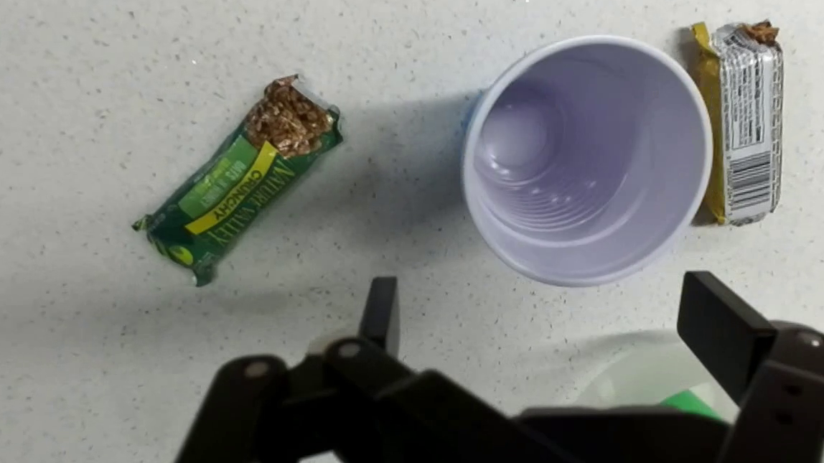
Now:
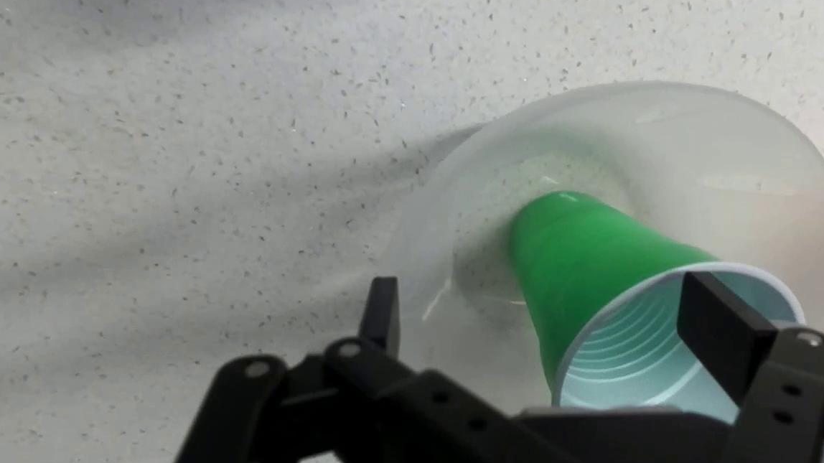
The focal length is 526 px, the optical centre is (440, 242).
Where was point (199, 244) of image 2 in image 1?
hidden
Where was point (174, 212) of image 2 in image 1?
hidden
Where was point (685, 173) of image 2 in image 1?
hidden
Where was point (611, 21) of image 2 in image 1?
hidden
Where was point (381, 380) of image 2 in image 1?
on the gripper
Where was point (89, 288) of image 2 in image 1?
hidden
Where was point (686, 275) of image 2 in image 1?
on the gripper
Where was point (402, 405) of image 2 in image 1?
on the gripper
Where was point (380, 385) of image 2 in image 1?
on the gripper
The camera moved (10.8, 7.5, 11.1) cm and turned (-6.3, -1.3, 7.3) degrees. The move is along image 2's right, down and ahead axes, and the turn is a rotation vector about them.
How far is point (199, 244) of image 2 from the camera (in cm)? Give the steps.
In image 1: hidden, so can't triangulate
Depth ≈ 26.3 cm
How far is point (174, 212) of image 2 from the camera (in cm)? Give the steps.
In image 1: hidden, so can't triangulate
Depth ≈ 25.4 cm
